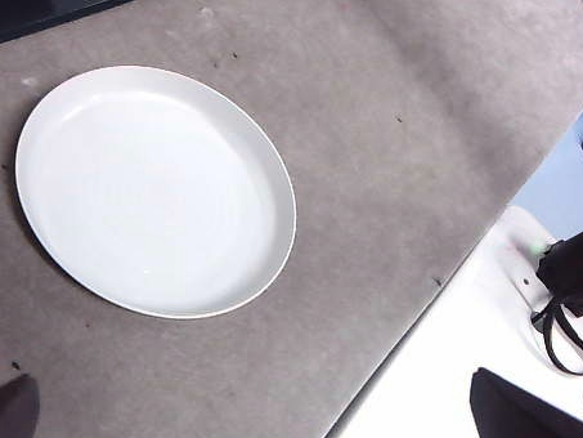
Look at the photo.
Q1. How far from the camera would you say the spot at <527, 151> is? Report lengths in centimeters. Digits only.
A1. 63.7

Q2. How far does the camera sit from the spot at <481, 177>? Report lengths in centimeters. Digits only.
A2. 57.8

Q3. How far off is the spot at <402, 245> from whoever took this picture? Report lengths in centimeters. Digits only.
A3. 48.2

Q4. quick q: the spot at <564, 402> under 100 centimetres from the cam? Write 1 for yes and 0 for no.
A4. 1

Q5. Quick one: depth of the spot at <272, 71>? Report lengths in centimeters. Digits only.
A5. 50.6

Q6. Which is the closer of the two, the spot at <465, 180> or the spot at <313, 222>?
A6. spot at <313, 222>

Q7. Judging from the image, how far is the spot at <527, 151> from the spot at <465, 180>? Report lengths in centimeters. Digits only.
A7. 11.8

